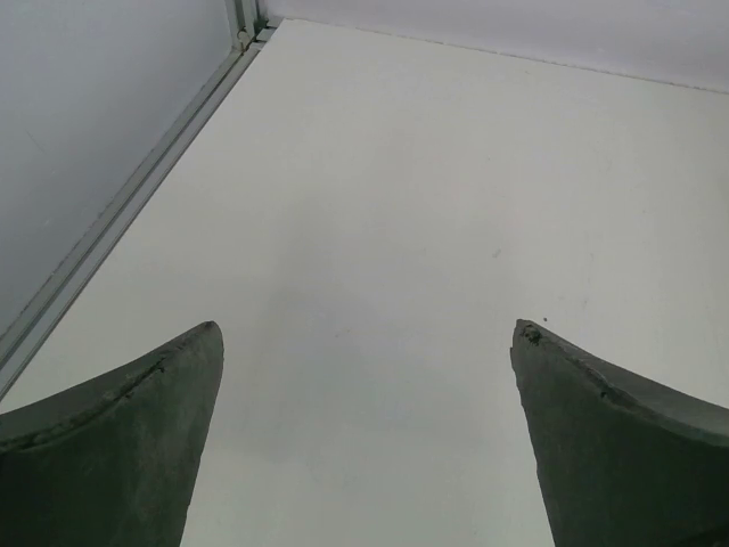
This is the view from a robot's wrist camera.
Camera distance of the surface at <444, 71>?
1: 132 mm 2: 451 mm 3: 299 mm 4: 199 mm
Answer:
2
Please estimate how far the surface at <492, 221> lies from the surface at <38, 391>.
1: 135 mm 2: 290 mm
Answer:
2
What distance separates the surface at <112, 275> from the surface at <444, 71>?
1: 332 mm 2: 706 mm
Answer:
1
